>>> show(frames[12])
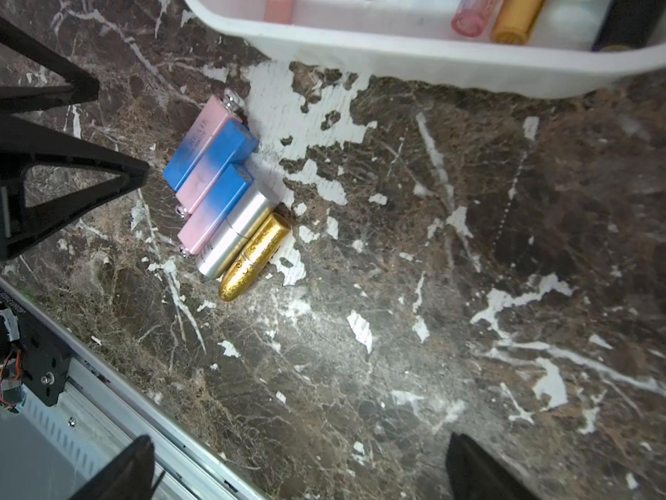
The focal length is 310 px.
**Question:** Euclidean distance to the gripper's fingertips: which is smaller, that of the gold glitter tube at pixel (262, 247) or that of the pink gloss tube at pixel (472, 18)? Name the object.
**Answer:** the gold glitter tube

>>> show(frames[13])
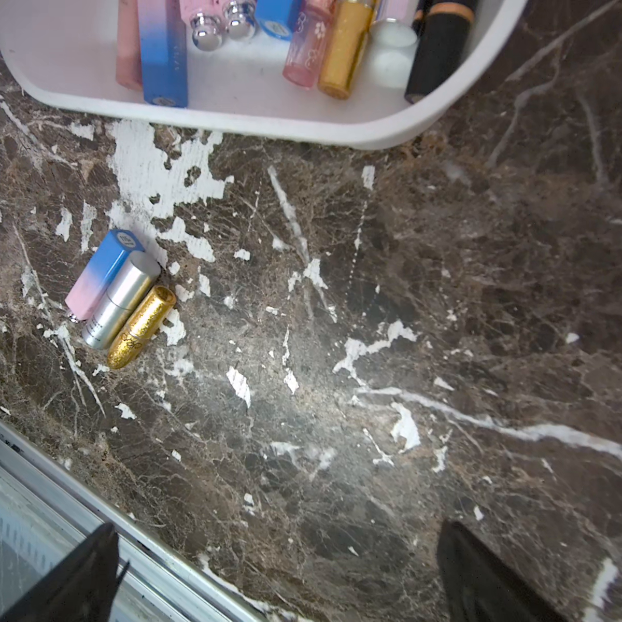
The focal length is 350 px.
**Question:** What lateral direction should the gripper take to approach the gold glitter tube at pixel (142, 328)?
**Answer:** left

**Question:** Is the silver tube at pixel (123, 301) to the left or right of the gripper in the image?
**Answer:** left

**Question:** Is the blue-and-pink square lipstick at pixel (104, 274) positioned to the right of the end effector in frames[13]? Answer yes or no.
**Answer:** no

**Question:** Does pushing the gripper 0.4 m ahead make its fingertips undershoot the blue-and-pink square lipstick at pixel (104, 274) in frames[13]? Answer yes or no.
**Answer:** no

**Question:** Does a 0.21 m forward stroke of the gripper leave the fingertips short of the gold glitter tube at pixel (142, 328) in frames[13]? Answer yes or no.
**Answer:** no

